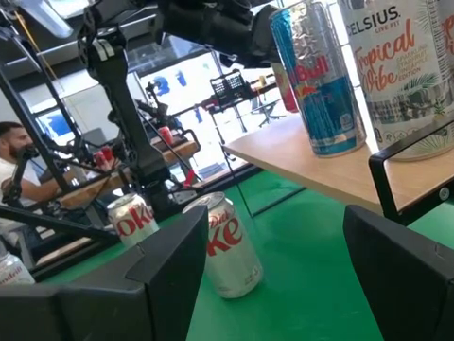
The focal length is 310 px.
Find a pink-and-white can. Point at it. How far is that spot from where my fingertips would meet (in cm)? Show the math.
Where the fingertips would meet: at (284, 223), depth: about 10.9 cm
Pink-and-white can: at (130, 216), depth: about 56.5 cm
Forward = object depth - fingertip depth = 56.5 - 10.9 = 45.6 cm
Right of the fingertips: about -23.7 cm
Down from the fingertips: about 6.4 cm
Straight-line distance = sqrt(forward^2 + right^2 + down^2) = sqrt(45.6^2 + (-23.7)^2 + 6.4^2) = 51.8 cm
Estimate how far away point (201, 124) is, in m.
3.16
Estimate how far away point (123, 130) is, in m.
0.65
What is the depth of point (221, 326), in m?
0.35
